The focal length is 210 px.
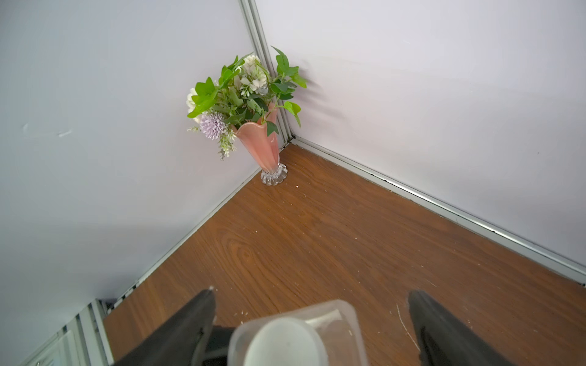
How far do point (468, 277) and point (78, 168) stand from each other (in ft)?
2.682

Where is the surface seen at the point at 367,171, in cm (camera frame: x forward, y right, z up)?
(62.6, 19.6, 3.6)

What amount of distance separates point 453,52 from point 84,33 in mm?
611

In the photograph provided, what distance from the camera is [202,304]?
0.085 metres

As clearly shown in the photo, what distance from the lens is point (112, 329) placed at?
47.7cm

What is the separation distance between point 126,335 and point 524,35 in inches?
34.48

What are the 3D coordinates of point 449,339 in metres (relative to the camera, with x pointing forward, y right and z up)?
(0.069, 0.049, -0.049)

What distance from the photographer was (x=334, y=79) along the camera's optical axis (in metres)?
0.502

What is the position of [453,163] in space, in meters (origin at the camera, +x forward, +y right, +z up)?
(0.440, 0.320, 0.041)

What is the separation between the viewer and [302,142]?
758 mm

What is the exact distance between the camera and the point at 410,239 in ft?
1.634

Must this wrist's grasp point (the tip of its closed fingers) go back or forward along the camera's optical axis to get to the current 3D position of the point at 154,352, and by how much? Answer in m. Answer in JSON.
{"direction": "back", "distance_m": 0.035}

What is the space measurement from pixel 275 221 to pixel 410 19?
499 millimetres

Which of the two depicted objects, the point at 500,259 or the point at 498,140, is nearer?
the point at 498,140

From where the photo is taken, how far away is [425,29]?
1.092 feet

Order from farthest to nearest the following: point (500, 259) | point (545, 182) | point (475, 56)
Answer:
point (500, 259) → point (545, 182) → point (475, 56)

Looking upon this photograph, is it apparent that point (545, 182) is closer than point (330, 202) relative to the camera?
Yes

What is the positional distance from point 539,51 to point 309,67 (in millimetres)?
412

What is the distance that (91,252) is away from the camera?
0.472 m

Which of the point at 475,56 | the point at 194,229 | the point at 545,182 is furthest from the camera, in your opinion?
the point at 194,229

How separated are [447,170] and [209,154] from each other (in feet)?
2.005

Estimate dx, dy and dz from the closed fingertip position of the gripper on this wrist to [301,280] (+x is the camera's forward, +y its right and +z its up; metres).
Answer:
(0.381, -0.005, -0.158)

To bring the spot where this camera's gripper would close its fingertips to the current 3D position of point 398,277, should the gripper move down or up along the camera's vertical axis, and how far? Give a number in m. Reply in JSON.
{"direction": "down", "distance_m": 0.141}

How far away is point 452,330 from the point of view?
7.0cm

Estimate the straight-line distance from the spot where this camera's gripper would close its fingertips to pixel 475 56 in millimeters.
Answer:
413

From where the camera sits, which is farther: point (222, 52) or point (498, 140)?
point (222, 52)

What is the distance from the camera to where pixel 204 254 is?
552 millimetres
